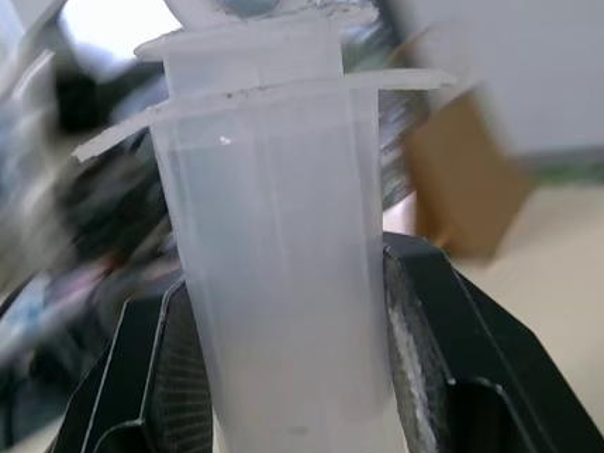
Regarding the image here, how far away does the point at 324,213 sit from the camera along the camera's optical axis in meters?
0.080

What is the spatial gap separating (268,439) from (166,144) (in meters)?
0.050

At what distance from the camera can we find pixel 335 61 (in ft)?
0.263

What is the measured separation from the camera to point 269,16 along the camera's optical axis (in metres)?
0.076

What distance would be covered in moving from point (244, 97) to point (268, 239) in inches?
0.79

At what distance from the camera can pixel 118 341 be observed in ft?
0.232

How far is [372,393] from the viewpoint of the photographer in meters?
0.091

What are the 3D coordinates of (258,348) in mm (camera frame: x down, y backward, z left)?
(19, -85, 7)

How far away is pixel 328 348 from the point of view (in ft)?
0.282

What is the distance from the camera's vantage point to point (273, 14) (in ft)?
0.251

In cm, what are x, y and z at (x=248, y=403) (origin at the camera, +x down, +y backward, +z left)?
(2.9, -8.9, 0.9)

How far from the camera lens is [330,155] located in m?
0.078

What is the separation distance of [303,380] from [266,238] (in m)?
0.024

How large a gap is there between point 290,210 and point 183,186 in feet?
0.053

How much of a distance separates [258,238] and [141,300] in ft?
0.064

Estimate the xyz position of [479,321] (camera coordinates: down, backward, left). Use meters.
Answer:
(0.011, -0.068, -0.021)

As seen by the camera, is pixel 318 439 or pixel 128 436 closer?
pixel 128 436

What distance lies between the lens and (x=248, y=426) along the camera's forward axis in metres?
0.090

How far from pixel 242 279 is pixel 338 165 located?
2.1 centimetres
